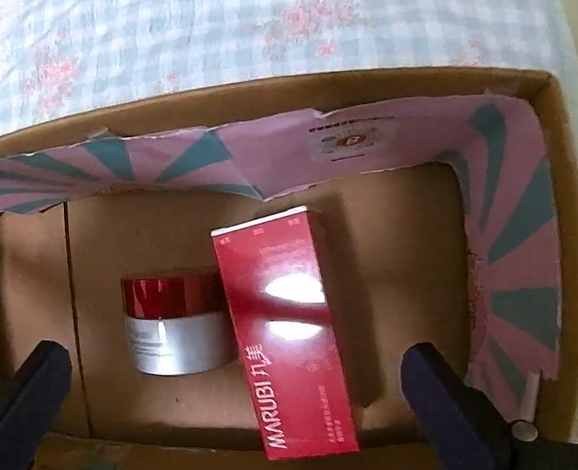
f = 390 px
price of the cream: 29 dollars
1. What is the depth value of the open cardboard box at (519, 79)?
It's about 3.4 inches away.
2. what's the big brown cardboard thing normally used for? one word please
storage
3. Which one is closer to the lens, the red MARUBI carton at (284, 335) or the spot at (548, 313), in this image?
The spot at (548, 313) is closer.
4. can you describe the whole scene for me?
an open cardboard box with pink and teal striped paper along its inner walls sits on a pale blue checked cloth with pink flowers. inside are a tall red marubi carton and a small silver jar with a red lid, lying next to each other. two dark gripper fingers reach in from the lower corners.
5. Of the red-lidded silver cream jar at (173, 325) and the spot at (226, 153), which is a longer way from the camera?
Probably the red-lidded silver cream jar at (173, 325).
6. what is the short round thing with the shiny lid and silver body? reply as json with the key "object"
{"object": "cosmetic jar"}
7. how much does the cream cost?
the cream costs 29 dollars.
